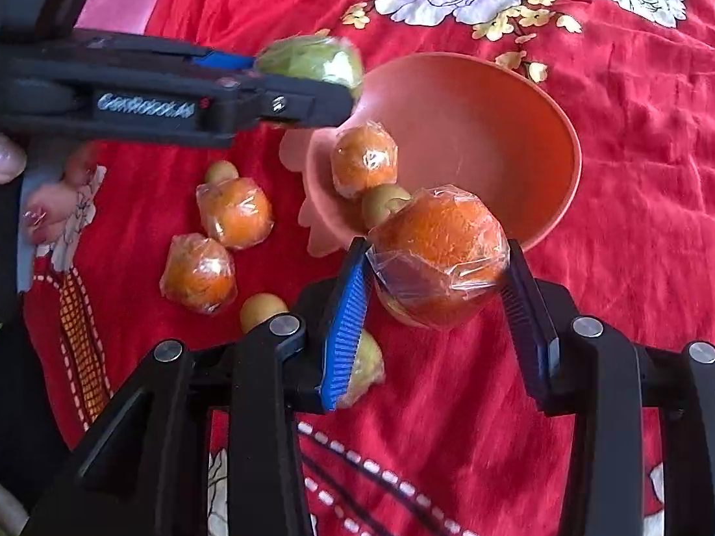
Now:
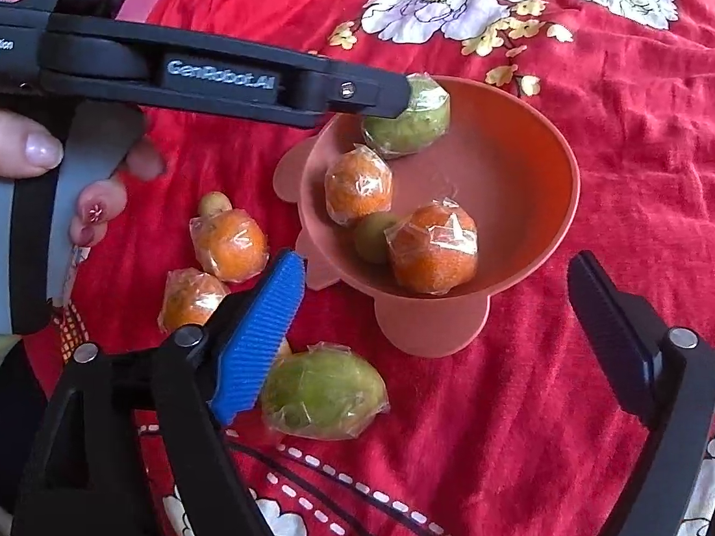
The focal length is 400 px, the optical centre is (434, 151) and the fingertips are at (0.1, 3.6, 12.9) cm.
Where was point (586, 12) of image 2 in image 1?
[595, 5]
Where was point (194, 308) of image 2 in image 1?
[197, 272]
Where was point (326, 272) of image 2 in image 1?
[329, 241]
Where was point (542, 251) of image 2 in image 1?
[541, 227]
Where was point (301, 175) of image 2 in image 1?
[307, 146]
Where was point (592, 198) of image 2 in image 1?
[593, 182]
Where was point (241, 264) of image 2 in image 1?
[245, 230]
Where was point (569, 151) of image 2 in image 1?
[574, 134]
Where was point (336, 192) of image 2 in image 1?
[343, 166]
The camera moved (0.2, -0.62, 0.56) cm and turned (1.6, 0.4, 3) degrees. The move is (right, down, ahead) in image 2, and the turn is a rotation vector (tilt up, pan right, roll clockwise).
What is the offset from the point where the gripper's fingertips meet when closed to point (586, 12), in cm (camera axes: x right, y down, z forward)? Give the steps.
Same point in image 1: (595, 5)
Lens distortion: too large to triangulate
Depth ~ 29.0 cm
Right of the camera ~ 12.2 cm
Down from the camera ~ -11.1 cm
Offset = (right, down, depth) - fingertips = (12.2, -11.1, 29.0) - (0.1, 3.6, 12.9) = (12.1, -14.7, 16.1) cm
Would the fingertips close on that exact spot? no
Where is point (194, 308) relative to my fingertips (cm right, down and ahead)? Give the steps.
Same point in image 1: (197, 272)
Lens distortion: too large to triangulate
Depth ~ 15.8 cm
Right of the camera ~ -11.7 cm
Down from the camera ~ 7.6 cm
Offset = (right, down, depth) - fingertips = (-11.7, 7.6, 15.8) - (0.1, 3.6, 12.9) = (-11.8, 4.0, 2.9) cm
Would the fingertips close on that exact spot? no
